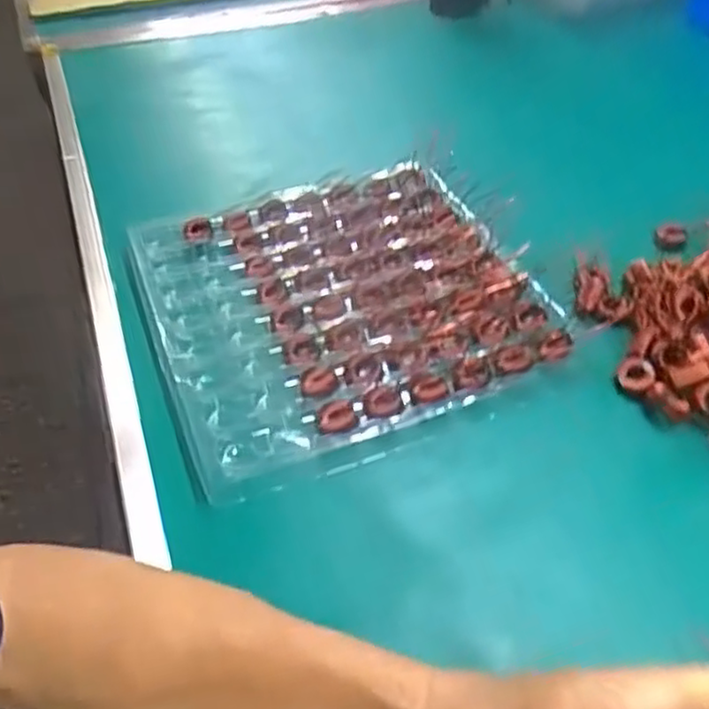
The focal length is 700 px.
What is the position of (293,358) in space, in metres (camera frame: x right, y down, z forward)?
(-0.044, 0.003, 0.493)

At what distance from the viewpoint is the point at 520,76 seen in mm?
920

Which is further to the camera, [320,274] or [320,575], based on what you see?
[320,274]

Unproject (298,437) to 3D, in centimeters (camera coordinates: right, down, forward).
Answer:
(-3.6, 5.4, 45.1)

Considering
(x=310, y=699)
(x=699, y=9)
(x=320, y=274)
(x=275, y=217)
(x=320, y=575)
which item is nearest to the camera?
(x=310, y=699)

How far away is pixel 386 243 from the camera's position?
58.6cm

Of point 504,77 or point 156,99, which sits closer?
point 156,99

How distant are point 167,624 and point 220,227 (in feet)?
1.189

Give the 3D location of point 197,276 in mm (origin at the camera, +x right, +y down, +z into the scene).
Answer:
(-128, -64, 566)

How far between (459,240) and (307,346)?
0.535 ft

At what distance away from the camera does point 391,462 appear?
449 mm

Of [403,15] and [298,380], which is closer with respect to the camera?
[298,380]

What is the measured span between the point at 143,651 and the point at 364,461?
18.3cm

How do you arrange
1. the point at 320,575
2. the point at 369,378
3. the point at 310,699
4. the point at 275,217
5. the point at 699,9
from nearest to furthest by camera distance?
the point at 310,699, the point at 320,575, the point at 369,378, the point at 275,217, the point at 699,9

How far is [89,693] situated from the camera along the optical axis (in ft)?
1.024

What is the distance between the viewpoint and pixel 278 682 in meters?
0.304

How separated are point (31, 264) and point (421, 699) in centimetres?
148.3

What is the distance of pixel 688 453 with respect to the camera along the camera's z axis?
461 mm

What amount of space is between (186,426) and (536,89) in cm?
71.5

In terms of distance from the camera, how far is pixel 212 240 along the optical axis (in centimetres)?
58.6

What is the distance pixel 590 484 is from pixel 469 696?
0.206 metres

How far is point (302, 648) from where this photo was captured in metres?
0.304

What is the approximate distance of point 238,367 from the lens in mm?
492
